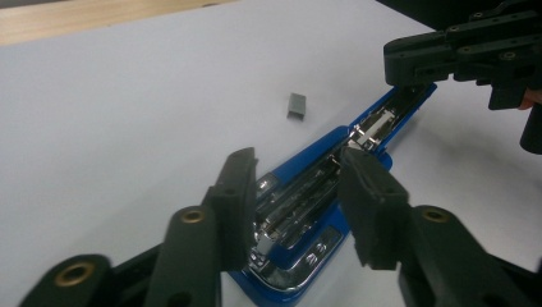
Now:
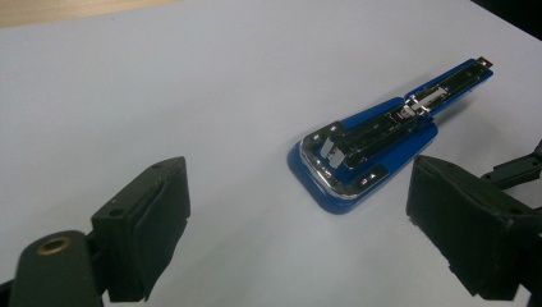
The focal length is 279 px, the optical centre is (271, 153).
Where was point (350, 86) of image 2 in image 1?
[285, 119]
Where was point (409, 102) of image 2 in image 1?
[354, 136]
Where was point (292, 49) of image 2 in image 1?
[210, 82]
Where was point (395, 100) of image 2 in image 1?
[339, 130]
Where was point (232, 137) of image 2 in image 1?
[123, 219]
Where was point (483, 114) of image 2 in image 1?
[435, 130]
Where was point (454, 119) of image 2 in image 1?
[407, 142]
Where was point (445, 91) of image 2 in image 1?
[392, 114]
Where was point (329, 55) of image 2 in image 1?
[256, 84]
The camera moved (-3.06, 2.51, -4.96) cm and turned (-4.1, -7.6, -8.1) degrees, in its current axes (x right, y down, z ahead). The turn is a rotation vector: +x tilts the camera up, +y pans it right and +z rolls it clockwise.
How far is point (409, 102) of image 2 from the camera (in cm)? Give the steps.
Same point in image 1: (354, 136)
Lens distortion: small
Corrected for the turn = (354, 136) rotated by (4.1, 7.6, 8.1) degrees = (400, 130)
Shift in y = 130 - 102 = 28 px
Pixels from centre = 130 - 153 = -23 px
Depth = (focal length * move down - pixels from centre * move ahead) / shift = (279 * 2.51 - (-23) * (-4.96)) / 28 = (700.29 - 114.08) / 28 = 586.21 / 28 = 20.9 cm
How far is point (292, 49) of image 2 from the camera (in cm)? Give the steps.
Same point in image 1: (210, 82)
Lens distortion: small
Corrected for the turn = (210, 82) rotated by (4.1, 7.6, 8.1) degrees = (259, 56)
Shift in x = 259 - 292 = -33 px
Pixels from centre = 259 - 271 = -12 px
Depth = (focal length * move right - pixels from centre * move ahead) / shift = (279 * (-3.06) - (-12) * (-4.96)) / (-33) = (-853.74 - 59.52) / (-33) = -913.26 / (-33) = 27.7 cm
